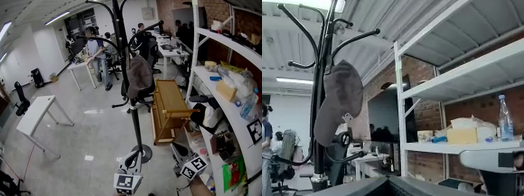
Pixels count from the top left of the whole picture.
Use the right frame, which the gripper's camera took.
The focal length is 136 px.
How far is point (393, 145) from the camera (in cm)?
194.2
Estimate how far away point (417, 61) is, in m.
1.955
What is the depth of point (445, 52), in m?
1.250
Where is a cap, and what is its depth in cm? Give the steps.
Pixel: (338, 95)
Edge pixels: (322, 101), (361, 108)
Size in the image = √((361 - 322)² + (108 - 101)²) = 40 px
Physical size ≈ 11.8 cm
Depth = focal length × physical size / size in the image = 136 × 11.8 / 40 = 40.1 cm
